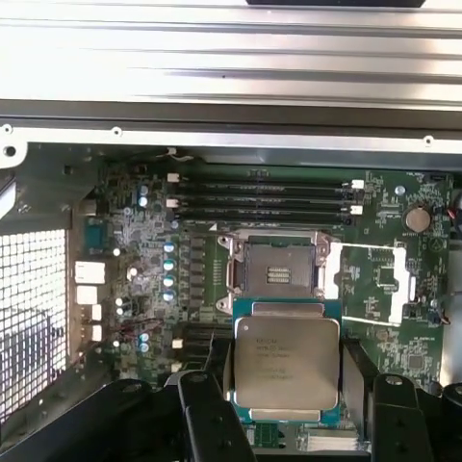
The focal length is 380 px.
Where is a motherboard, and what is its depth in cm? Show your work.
Position in the image: (203, 236)
Edge pixels: (114, 266), (446, 283)
Size in pixels = sqrt((446 - 114)**2 + (283 - 266)**2) = 332 px
True size ~ 28.2 cm
Depth = focal length * true size / size in pixels = 380 * 28.2 / 332 = 32.3 cm
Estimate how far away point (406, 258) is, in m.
0.292
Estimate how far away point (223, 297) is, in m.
0.324
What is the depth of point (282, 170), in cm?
31.7
